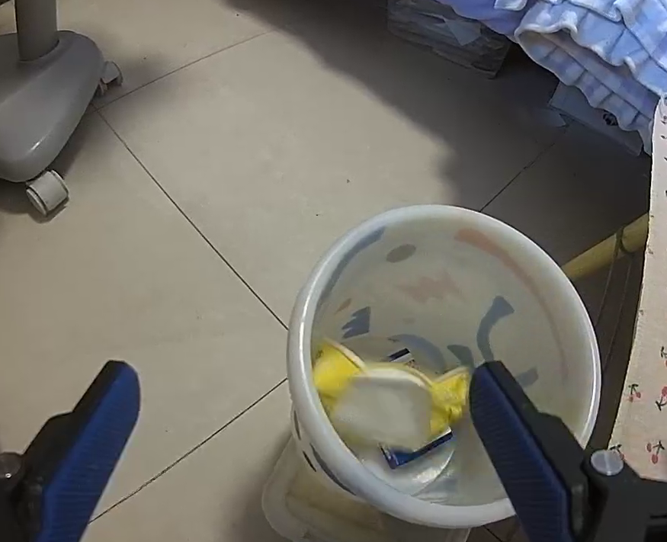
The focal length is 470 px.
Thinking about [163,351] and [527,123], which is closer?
[163,351]

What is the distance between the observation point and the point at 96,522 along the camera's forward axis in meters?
0.42

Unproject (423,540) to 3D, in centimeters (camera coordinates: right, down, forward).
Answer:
(7.9, 23.0, 34.8)

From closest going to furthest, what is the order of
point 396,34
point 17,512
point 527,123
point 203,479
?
point 17,512
point 203,479
point 527,123
point 396,34

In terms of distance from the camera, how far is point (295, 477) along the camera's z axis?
366mm

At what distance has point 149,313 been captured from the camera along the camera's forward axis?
0.56 meters

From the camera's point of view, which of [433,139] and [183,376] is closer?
[183,376]

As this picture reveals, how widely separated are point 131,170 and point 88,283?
20.5cm

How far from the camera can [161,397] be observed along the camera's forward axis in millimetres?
505

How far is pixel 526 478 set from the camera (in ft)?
0.27

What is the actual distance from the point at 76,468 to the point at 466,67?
1.01m

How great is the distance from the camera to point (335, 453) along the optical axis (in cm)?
20.4

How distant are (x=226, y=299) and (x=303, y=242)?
0.13 m

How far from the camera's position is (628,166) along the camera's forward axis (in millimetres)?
825

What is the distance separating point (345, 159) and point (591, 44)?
0.41 metres

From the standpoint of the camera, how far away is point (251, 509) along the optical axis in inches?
17.90

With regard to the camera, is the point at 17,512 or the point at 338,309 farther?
the point at 338,309

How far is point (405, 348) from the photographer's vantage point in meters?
0.43

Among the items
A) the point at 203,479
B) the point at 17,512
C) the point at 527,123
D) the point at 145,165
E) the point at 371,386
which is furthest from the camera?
the point at 527,123

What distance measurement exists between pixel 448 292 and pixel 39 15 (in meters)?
0.73

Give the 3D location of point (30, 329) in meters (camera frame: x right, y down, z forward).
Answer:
(-0.394, 0.082, 0.518)

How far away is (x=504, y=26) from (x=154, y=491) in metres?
0.75

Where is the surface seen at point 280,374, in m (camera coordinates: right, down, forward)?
(-0.061, 0.122, 0.540)
